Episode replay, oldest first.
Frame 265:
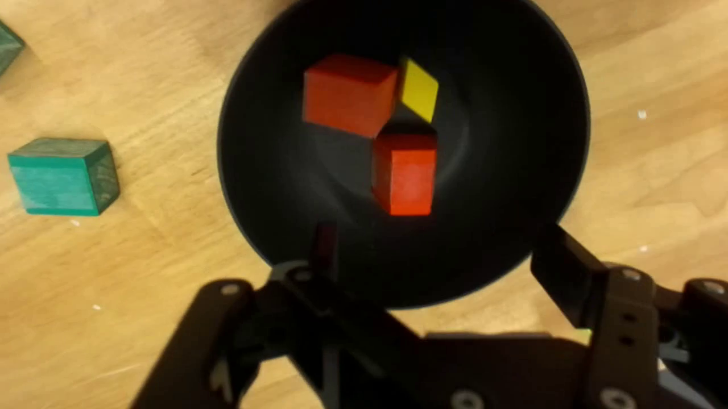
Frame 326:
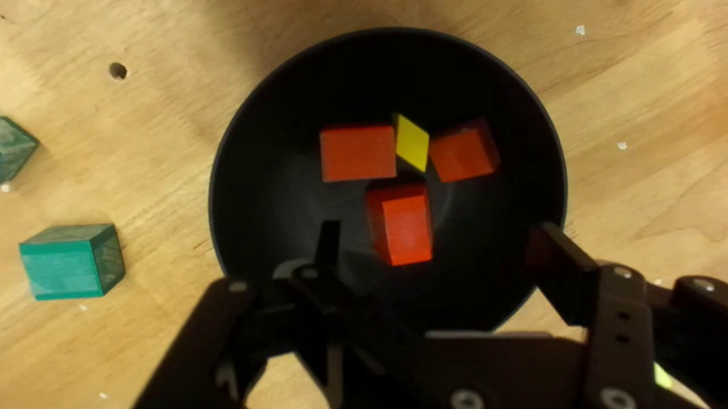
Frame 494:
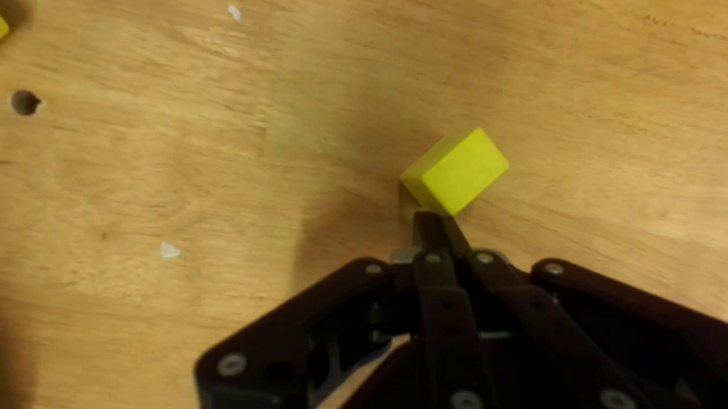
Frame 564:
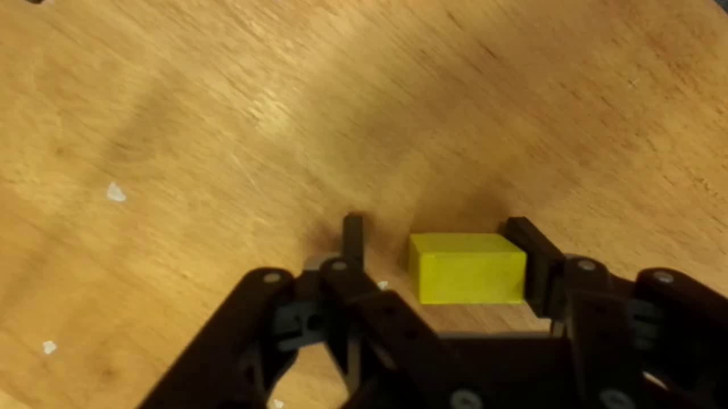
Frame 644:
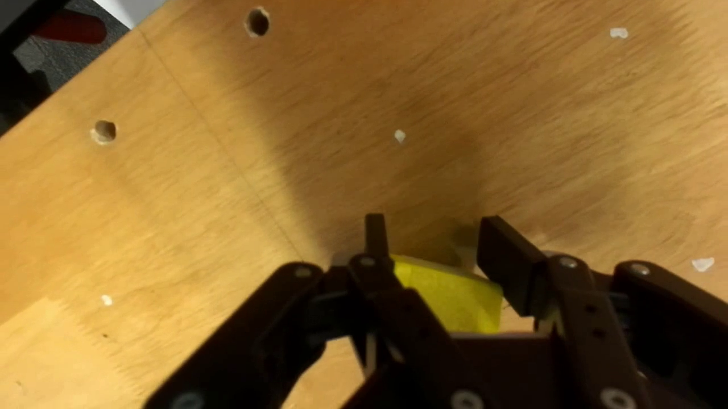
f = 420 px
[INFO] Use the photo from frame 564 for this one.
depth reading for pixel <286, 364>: 0.115 meters.
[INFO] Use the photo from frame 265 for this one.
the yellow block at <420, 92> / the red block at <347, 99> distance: 0.045 meters.
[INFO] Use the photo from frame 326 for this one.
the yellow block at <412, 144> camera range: 0.222 meters.
